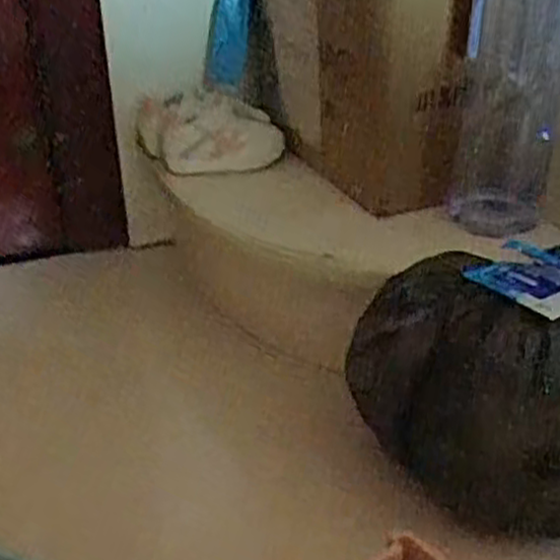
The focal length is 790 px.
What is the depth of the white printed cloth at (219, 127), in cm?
90.6
